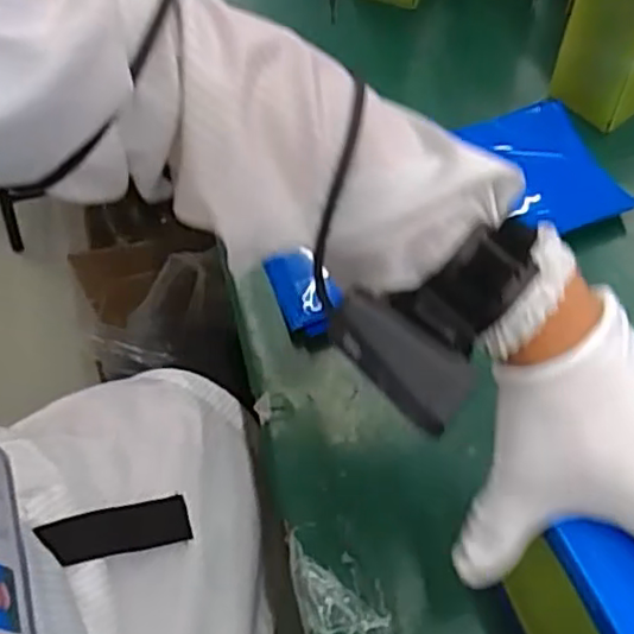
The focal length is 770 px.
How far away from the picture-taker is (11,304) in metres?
1.477

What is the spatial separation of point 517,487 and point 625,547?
5.3cm

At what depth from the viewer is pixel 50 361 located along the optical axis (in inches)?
59.44

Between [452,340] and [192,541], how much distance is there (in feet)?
0.952

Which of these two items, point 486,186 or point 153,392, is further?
point 153,392

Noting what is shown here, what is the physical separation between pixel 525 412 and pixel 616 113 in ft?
1.377

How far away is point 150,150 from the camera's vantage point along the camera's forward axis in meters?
0.323

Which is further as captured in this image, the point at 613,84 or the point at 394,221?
the point at 613,84

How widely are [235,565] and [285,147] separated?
0.327 meters

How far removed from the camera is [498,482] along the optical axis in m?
0.353

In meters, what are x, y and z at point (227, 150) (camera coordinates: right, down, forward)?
(-0.037, -0.069, 0.314)

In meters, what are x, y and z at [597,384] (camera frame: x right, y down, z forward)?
(0.120, 0.028, 0.324)

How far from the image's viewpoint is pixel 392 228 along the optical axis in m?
0.324

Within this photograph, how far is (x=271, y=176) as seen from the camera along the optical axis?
32.4 cm

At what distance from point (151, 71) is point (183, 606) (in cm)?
36.1

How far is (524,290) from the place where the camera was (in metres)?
0.324

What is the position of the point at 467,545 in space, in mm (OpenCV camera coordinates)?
(71, 106, 368)

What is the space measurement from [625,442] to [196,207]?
0.686 feet

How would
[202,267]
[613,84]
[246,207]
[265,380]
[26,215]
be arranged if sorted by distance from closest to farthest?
[246,207]
[265,380]
[613,84]
[202,267]
[26,215]

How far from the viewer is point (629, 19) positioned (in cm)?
55.8

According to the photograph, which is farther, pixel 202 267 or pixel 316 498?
pixel 202 267

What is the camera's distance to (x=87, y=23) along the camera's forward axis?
266 mm

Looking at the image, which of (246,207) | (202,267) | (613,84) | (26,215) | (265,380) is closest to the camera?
(246,207)
